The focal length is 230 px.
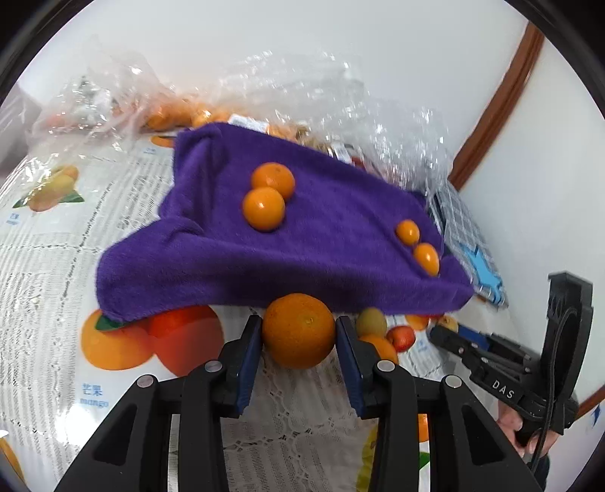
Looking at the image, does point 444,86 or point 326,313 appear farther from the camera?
point 444,86

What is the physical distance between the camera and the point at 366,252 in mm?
233

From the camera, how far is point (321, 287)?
145 mm

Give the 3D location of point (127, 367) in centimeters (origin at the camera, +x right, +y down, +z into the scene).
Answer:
(-8.5, 5.2, 8.3)

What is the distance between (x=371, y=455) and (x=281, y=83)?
1.509ft

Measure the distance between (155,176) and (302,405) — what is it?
223 millimetres

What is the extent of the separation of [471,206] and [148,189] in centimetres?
79.9

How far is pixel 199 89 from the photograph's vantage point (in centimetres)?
26.2

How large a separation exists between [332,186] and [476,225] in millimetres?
450

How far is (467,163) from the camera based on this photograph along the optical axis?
547 mm

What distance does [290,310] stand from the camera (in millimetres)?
110

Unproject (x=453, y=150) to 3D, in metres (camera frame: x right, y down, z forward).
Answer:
(0.487, -0.350, 0.551)

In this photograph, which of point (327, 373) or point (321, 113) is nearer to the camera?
point (327, 373)

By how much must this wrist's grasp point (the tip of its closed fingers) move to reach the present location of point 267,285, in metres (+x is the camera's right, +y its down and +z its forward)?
(-0.018, -0.021, 0.003)

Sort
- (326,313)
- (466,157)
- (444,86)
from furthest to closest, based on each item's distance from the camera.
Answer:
(466,157)
(444,86)
(326,313)

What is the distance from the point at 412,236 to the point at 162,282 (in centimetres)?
27.7

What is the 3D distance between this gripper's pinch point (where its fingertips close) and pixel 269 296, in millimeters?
24

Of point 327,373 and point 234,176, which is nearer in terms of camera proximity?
point 327,373

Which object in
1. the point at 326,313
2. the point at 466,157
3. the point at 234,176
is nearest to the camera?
the point at 326,313

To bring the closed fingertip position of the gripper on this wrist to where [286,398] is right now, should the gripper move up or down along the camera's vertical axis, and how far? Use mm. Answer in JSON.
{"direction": "down", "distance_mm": 40}

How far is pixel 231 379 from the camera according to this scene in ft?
0.23

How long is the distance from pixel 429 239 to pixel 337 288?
9.43 inches

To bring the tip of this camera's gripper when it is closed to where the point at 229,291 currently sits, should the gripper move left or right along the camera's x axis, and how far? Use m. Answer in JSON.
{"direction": "left", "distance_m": 0.039}

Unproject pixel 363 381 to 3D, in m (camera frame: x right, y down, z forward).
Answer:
(0.023, 0.042, 0.072)

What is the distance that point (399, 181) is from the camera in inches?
15.31

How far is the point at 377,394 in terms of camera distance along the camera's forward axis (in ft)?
0.22

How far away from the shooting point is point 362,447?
0.10 m
